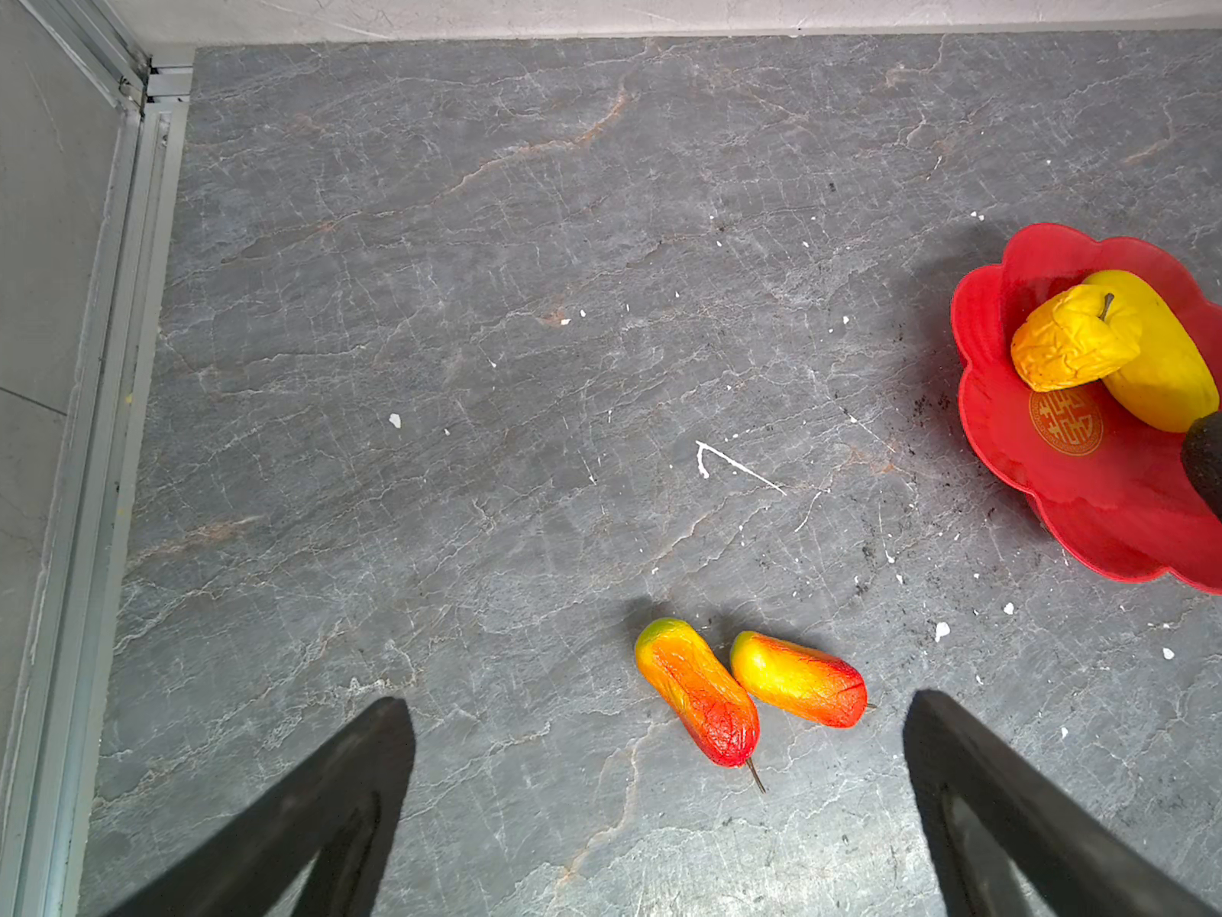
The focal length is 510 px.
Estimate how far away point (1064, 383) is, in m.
0.363
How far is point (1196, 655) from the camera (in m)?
0.346
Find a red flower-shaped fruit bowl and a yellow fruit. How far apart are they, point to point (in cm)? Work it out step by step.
Red flower-shaped fruit bowl: pixel (1067, 447), depth ≈ 37.9 cm
Yellow fruit: pixel (1077, 338), depth ≈ 34.2 cm
Gap across the image ≈ 7.2 cm
Depth gap = 37.9 - 34.2 = 3.7 cm
Total distance = √(gap across the image² + depth gap²) = √(7.2² + 3.7²) = 8.1 cm
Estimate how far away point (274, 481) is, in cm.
32.3
